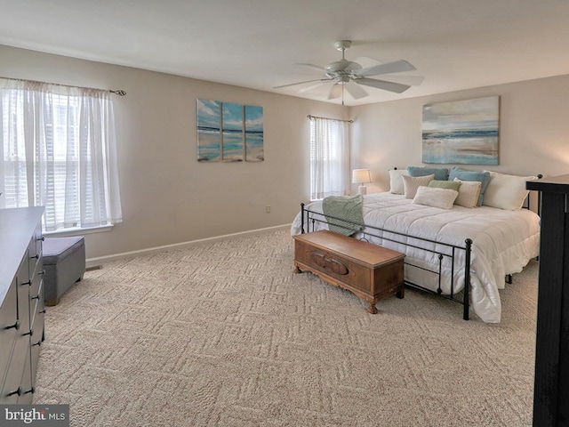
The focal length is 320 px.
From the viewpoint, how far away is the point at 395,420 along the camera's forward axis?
161cm

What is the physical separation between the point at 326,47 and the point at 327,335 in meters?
2.71

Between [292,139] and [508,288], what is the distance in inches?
153

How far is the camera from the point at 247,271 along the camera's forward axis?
3.71 m

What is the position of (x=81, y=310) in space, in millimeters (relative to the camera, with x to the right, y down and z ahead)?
(-1753, 840, 2742)

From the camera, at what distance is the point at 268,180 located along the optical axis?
5.48 metres

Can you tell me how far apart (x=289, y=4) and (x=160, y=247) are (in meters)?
3.40

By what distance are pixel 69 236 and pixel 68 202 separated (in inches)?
16.2

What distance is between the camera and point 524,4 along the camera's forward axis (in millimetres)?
2281

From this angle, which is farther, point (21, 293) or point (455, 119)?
point (455, 119)

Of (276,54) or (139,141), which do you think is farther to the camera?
(139,141)

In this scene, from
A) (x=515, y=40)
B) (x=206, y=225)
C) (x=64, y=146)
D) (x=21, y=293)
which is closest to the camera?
(x=21, y=293)

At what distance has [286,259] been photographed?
4152mm

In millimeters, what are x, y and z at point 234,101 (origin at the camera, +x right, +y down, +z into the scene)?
(-778, -1728, 4922)

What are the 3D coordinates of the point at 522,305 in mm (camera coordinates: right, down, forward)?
(2107, 815, 2814)

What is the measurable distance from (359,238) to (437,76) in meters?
2.49

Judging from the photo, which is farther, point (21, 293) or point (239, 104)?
point (239, 104)

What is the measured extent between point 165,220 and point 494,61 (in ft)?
14.8

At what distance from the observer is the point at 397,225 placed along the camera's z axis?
3.21 meters

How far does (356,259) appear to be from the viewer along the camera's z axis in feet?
9.19

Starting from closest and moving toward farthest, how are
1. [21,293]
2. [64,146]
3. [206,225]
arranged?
[21,293]
[64,146]
[206,225]

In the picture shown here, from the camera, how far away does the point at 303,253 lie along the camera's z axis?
3.50 meters

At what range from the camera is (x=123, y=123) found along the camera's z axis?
398 cm
